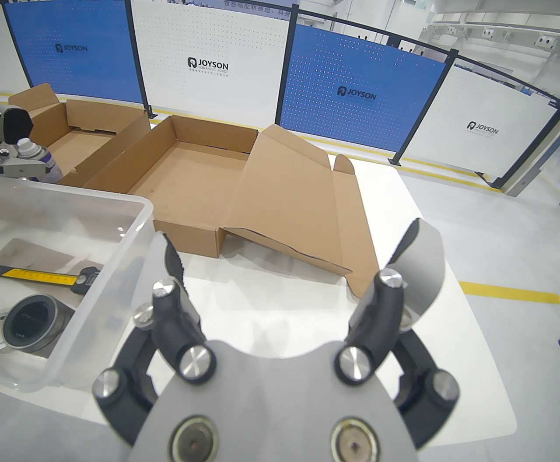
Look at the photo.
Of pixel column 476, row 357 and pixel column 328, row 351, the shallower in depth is pixel column 328, row 351.
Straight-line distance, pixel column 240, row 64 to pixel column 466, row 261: 102 in.
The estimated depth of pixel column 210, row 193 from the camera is 16 in.
